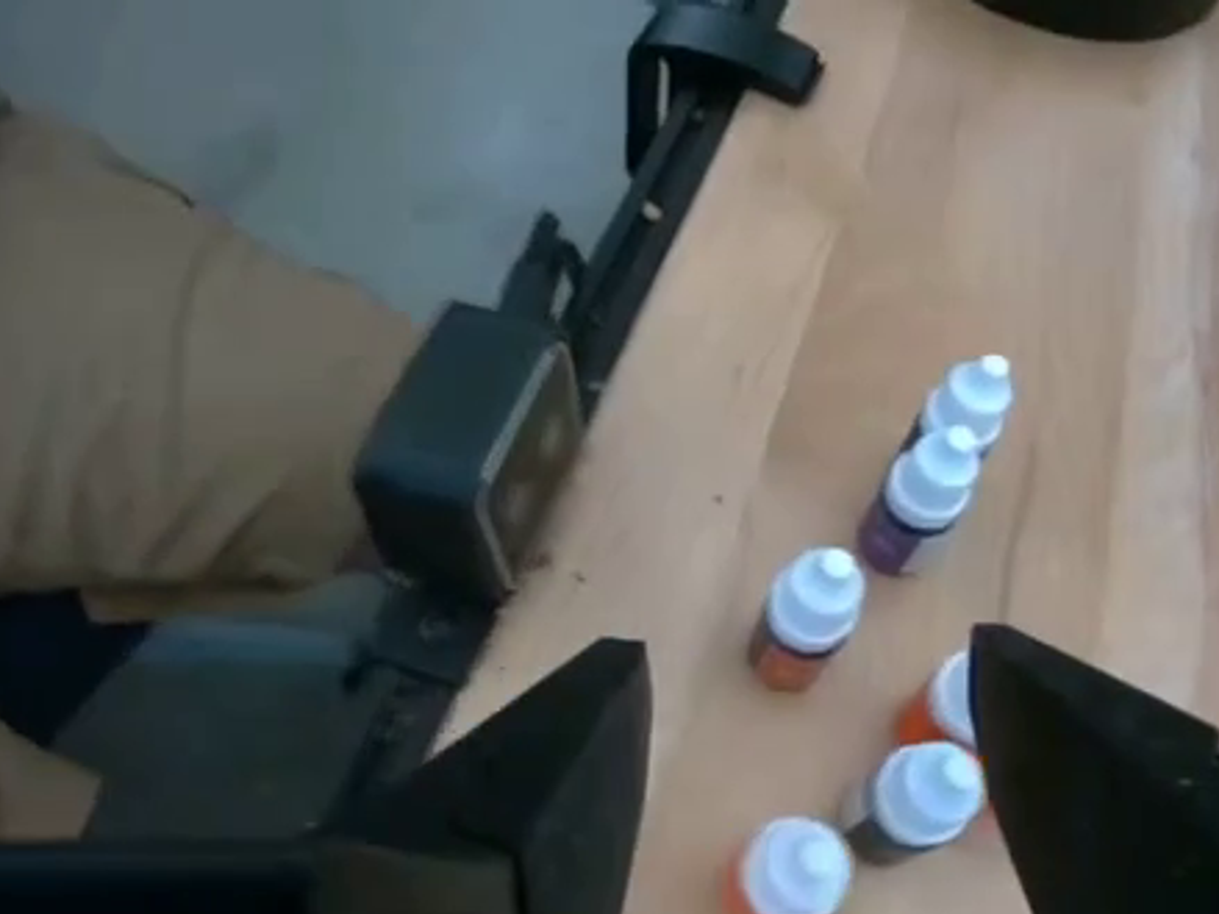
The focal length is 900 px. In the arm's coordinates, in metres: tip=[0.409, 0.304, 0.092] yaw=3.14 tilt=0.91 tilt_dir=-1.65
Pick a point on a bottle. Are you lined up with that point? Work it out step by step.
Bottle: at (806, 623)
Spot straight below the gripper: (731, 824)
Error right in the image ≈ 0.011 m
Error up in the image ≈ 0.030 m
Image right, in the arm's axes = (cos(yaw), sin(yaw)) = (cos(3.14), sin(3.14)) = (-1.000, 0.002)
Image up, in the arm's axes = (-sin(yaw), cos(yaw)) = (-0.002, -1.000)
Move = error right × image right + error up × image up = 0.011 × (-1.000, 0.002) + 0.030 × (-0.002, -1.000) = (-0.011, -0.030) m
Goal = tip + move = (0.409, 0.304) + (-0.011, -0.030) = (0.398, 0.274) m
Length of the move = √((-0.011)² + (-0.030)²) = 0.032 m
Lined up (within 0.02 m)? 0.032 ≥ 0.02, so no
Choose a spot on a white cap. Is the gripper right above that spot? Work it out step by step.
White cap: at (798, 857)
Spot straight below the gripper: (731, 824)
Error right in the image ≈ 0.007 m
Error up in the image ≈ -0.014 m
Image right, in the arm's axes = (cos(yaw), sin(yaw)) = (cos(3.14), sin(3.14)) = (-1.000, 0.002)
Image up, in the arm's axes = (-sin(yaw), cos(yaw)) = (-0.002, -1.000)
Move = error right × image right + error up × image up = 0.007 × (-1.000, 0.002) + (-0.014) × (-0.002, -1.000) = (-0.007, 0.014) m
Goal = tip + move = (0.409, 0.304) + (-0.007, 0.014) = (0.402, 0.318) m
Length of the move = √((-0.007)² + 0.014²) = 0.016 m
Lined up (within 0.02 m)? 0.016 < 0.02, so yes
